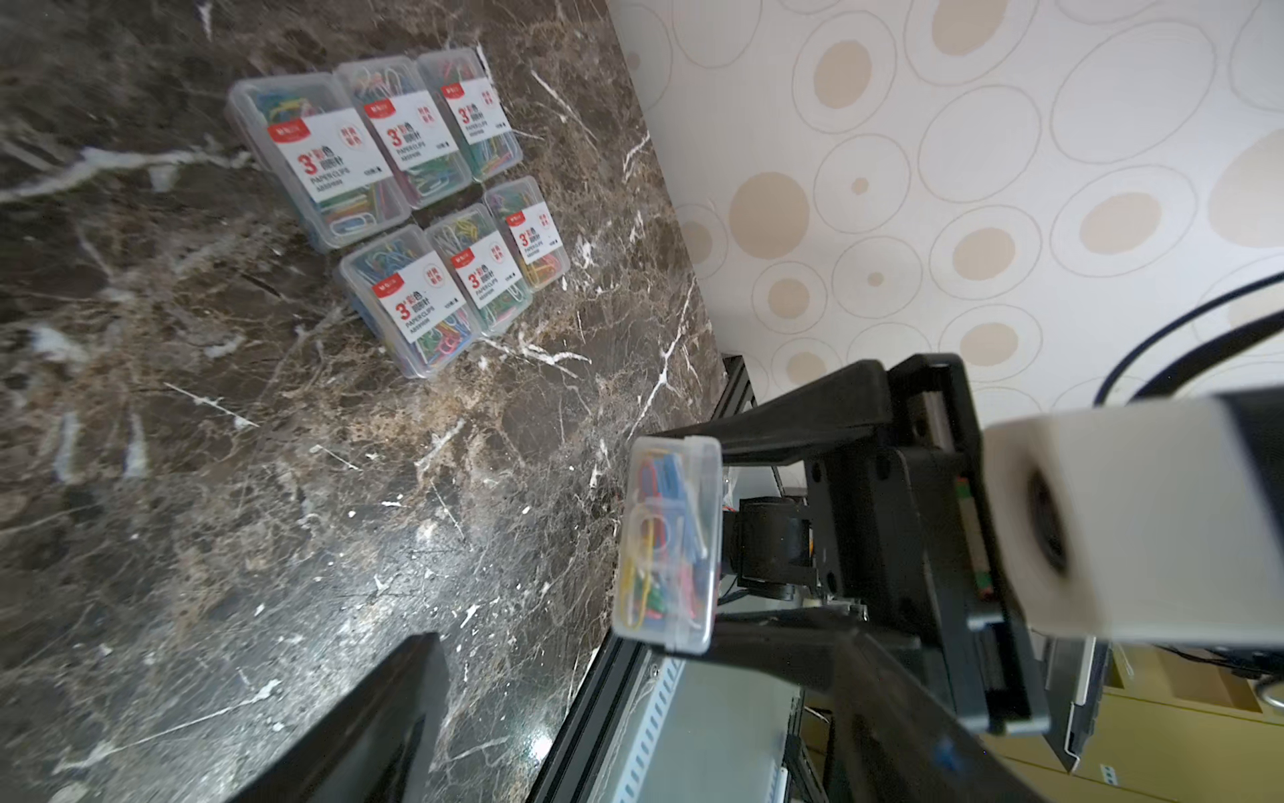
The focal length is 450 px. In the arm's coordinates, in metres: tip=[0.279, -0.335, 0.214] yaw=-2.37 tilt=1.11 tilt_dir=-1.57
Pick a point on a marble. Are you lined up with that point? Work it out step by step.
Marble: pixel (265, 506)
Going straight down, the gripper lands at: (281, 578)
Offset right in the picture ~ -0.010 m
Offset up in the picture ~ 0.031 m
Picture right, in the arm's axes = (cos(yaw), sin(yaw)) = (cos(-2.37), sin(-2.37)) = (-0.717, -0.697)
Picture up, in the arm's axes = (-sin(yaw), cos(yaw)) = (0.697, -0.717)
Move = offset right * picture right + offset up * picture up = -0.010 * (-0.717, -0.697) + 0.031 * (0.697, -0.717) = (0.029, -0.015) m
Goal = tip + move = (0.279, -0.335) + (0.029, -0.015) = (0.308, -0.350) m
Distance to move = sqrt(0.029**2 + (-0.015)**2) = 0.033 m
Lined up (within 0.02 m)? 0.033 >= 0.02, so no
